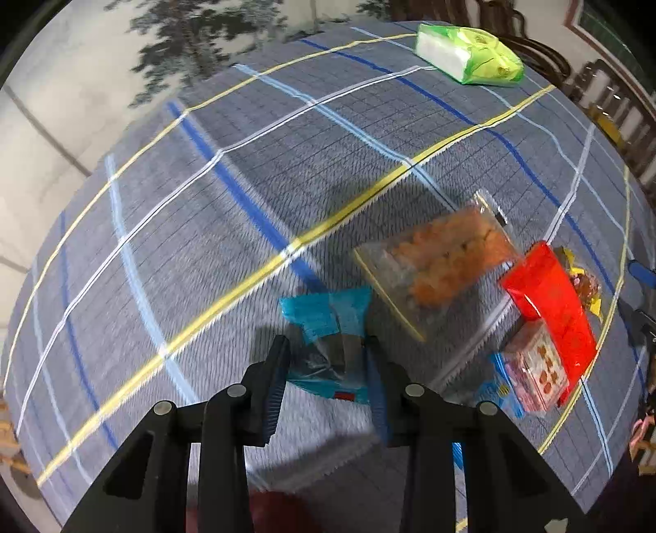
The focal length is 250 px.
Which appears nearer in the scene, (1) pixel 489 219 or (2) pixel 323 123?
(1) pixel 489 219

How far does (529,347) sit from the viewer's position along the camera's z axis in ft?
0.327

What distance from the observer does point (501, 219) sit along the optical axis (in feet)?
0.423

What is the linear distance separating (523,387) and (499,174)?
15.7cm

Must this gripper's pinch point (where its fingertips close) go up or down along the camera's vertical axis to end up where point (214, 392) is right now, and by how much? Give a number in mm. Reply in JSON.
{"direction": "down", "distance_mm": 31}

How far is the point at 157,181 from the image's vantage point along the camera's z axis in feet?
0.574

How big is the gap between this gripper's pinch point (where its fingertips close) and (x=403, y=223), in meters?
0.085

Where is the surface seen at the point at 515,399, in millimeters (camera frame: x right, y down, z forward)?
(118, 75, 111)

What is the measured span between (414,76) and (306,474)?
1.178 feet

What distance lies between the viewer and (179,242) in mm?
154

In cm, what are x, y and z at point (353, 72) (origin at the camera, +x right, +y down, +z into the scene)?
(2.8, -22.1, 20.2)

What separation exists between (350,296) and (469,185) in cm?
12.3

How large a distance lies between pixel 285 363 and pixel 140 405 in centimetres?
12.2

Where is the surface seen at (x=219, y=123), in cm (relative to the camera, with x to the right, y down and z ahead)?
(-10.0, -14.6, 18.8)

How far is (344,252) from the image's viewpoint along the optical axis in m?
0.144

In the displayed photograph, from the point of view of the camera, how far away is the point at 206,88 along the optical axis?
21.6 centimetres

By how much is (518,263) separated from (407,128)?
0.435 ft

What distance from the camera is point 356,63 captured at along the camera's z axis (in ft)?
0.684

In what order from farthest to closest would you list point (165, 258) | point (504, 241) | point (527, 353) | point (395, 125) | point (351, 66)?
point (351, 66) > point (395, 125) > point (165, 258) > point (504, 241) > point (527, 353)

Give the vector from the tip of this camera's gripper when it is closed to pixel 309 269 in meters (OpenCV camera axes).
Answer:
(-0.009, -0.040, 0.011)

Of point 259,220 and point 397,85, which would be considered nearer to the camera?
point 259,220

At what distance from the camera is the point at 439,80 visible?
7.71 inches

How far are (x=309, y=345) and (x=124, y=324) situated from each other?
0.464 feet

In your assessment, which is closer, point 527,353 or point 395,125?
point 527,353

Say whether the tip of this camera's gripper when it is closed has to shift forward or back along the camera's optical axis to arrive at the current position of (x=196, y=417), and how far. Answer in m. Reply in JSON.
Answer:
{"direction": "back", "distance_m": 0.065}

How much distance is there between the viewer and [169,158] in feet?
0.597

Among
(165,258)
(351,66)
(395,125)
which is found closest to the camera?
(165,258)
